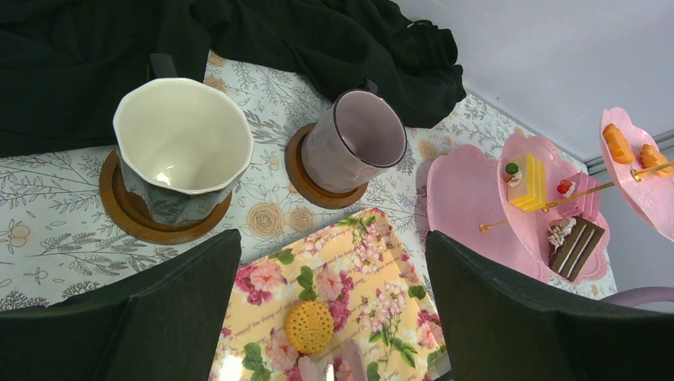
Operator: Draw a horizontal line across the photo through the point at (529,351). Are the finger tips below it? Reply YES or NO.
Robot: NO
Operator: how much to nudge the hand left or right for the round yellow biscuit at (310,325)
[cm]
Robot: 2.4cm left
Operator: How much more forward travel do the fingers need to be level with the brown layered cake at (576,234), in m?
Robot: 0.130m
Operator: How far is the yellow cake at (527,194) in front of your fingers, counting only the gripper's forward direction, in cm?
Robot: 16.9cm
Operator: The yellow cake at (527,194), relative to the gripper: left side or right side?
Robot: right
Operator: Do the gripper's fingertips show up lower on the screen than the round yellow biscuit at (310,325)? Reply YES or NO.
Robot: NO
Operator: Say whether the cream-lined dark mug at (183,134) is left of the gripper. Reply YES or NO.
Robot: YES
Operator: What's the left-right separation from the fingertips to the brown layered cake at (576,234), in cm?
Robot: 27.2cm right
